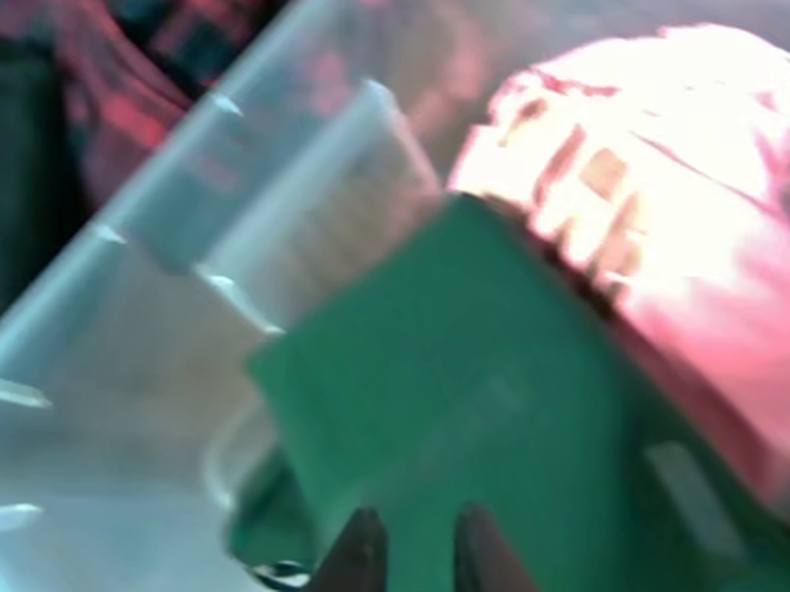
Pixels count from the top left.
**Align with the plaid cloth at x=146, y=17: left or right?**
Left for the plaid cloth at x=146, y=17.

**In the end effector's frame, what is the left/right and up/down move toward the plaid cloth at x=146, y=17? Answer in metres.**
The alignment correction needed for the plaid cloth at x=146, y=17 in gripper coordinates is 0.127 m left and 0.069 m up.

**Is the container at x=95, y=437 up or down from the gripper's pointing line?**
For pointing at the container at x=95, y=437, the required vertical shift in the end effector's frame is down.

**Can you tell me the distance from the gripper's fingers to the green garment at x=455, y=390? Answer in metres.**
0.118 m, roughly.

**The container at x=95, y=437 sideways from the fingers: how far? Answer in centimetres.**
Something like 10.8 cm left.

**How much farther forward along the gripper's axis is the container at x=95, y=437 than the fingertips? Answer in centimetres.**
10.9 cm from the fingertips.

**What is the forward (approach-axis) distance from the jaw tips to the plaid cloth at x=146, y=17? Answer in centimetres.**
Still 25.8 cm.

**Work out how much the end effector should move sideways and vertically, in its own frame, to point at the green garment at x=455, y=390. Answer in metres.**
It's 0.011 m right and 0.039 m down in the gripper's frame.

